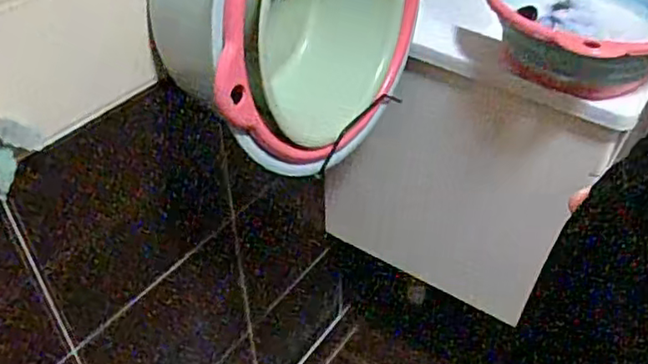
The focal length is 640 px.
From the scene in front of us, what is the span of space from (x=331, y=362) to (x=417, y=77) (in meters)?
0.715

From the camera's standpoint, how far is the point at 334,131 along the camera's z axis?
132.9cm

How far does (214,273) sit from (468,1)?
68.6 centimetres

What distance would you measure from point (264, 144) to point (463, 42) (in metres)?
0.374

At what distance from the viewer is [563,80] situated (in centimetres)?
80.1

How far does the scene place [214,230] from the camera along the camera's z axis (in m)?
1.059

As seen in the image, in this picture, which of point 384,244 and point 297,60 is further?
point 384,244

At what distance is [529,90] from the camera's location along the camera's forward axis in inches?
33.72

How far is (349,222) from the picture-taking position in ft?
4.031

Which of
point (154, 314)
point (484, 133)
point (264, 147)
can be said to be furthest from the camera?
point (154, 314)

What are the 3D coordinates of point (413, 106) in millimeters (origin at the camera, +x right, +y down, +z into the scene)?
(146, -122, 1019)

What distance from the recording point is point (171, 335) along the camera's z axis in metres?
1.145

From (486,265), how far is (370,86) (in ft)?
1.358

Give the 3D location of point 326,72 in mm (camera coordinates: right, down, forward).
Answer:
(6, -202, 1181)

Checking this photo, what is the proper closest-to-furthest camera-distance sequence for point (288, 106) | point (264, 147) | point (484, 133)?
point (264, 147), point (484, 133), point (288, 106)

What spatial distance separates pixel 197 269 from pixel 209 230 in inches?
3.74

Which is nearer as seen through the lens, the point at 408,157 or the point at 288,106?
the point at 408,157

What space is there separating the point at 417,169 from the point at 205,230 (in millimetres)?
373

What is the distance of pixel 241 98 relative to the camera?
2.166ft

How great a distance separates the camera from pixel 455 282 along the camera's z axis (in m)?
1.248

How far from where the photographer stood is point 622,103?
78.6 cm

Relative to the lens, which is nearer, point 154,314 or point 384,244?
point 154,314

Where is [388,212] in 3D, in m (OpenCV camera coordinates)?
(0.124, 0.058, 1.201)
